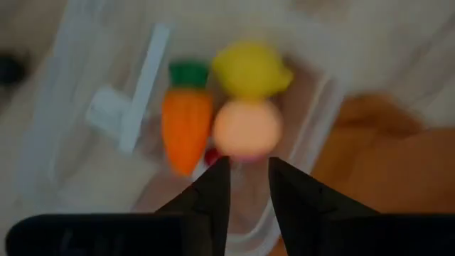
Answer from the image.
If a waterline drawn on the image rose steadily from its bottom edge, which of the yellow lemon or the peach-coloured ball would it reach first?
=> The peach-coloured ball
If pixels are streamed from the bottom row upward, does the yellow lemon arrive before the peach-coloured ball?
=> No
